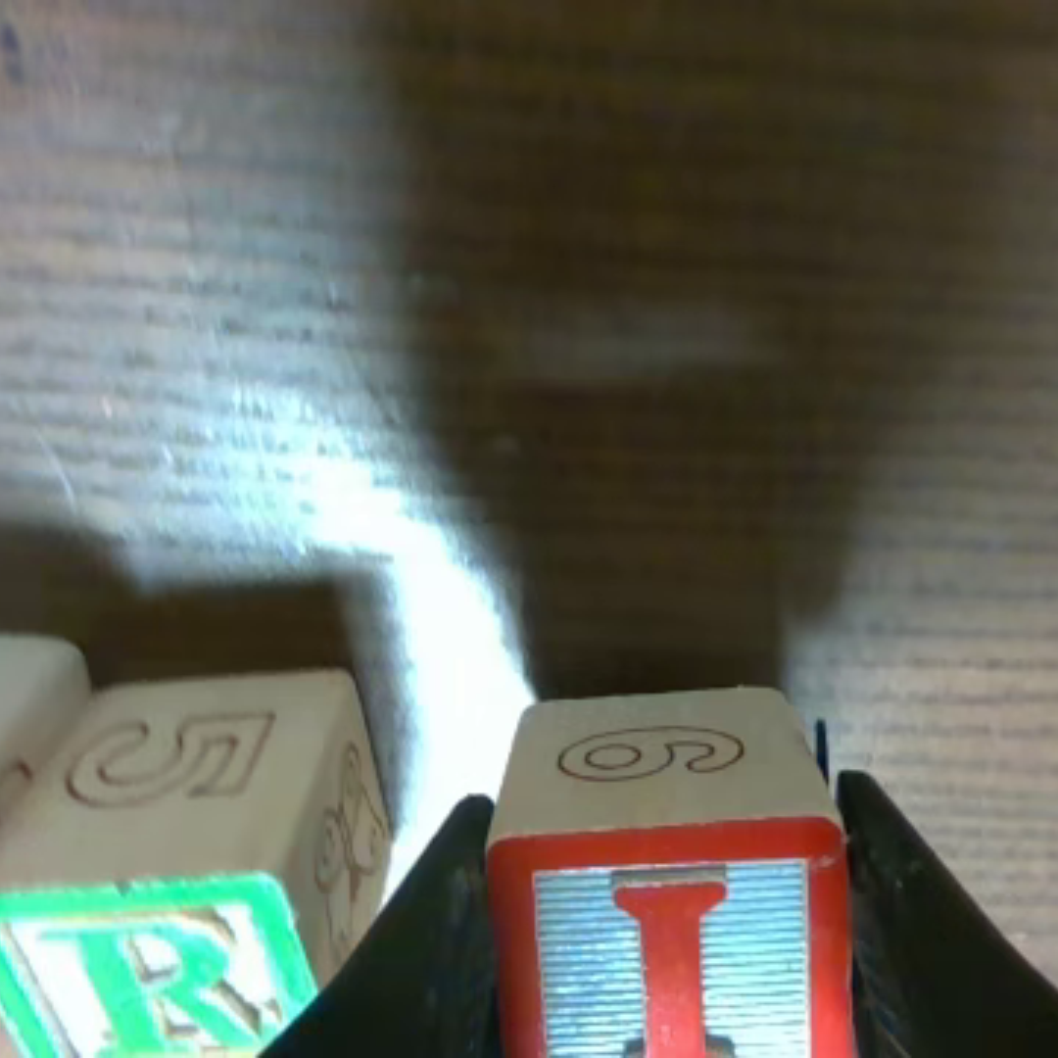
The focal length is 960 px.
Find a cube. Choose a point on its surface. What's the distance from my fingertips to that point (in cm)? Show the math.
Where the fingertips would meet: at (641, 875), depth ≈ 9.5 cm
Cube: at (668, 868), depth ≈ 7.7 cm
Ahead = object depth - fingertip depth = 7.7 - 9.5 = -1.8 cm
Right of the fingertips ≈ 0.2 cm
Down from the fingertips ≈ -0.7 cm
Total distance = √(ahead² + right² + down²) = √((-1.8)² + 0.2² + (-0.7)²) = 1.9 cm
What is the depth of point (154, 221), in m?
0.086
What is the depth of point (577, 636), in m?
0.109
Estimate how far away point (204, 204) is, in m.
0.085
